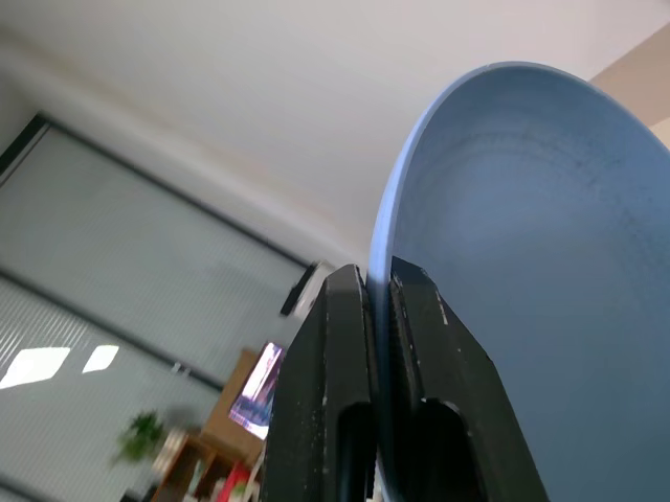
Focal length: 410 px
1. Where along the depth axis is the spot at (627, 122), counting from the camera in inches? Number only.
6.2
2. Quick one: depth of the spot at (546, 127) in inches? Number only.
6.0
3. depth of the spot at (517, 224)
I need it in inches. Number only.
5.9
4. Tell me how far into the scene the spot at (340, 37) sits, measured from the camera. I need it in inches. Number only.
32.4
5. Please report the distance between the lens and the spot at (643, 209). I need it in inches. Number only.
6.9
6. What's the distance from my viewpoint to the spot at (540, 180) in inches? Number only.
6.2
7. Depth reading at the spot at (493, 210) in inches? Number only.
5.7
